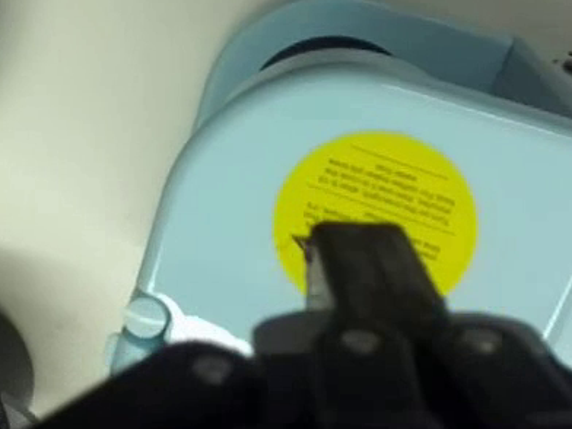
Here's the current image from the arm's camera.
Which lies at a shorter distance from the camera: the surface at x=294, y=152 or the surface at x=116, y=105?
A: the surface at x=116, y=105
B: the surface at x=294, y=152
B
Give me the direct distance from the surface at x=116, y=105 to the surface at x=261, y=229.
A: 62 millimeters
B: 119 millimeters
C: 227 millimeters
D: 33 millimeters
C
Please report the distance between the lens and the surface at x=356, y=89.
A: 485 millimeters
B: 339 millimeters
B
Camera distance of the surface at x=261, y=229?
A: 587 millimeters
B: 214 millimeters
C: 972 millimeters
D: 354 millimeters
D
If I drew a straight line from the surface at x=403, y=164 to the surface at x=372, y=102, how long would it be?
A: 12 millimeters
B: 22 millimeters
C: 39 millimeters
B
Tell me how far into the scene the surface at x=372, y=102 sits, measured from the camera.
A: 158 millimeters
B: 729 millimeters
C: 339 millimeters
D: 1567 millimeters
C
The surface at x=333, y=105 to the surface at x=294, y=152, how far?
20 millimeters
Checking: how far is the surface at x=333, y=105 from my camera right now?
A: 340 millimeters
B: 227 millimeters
A
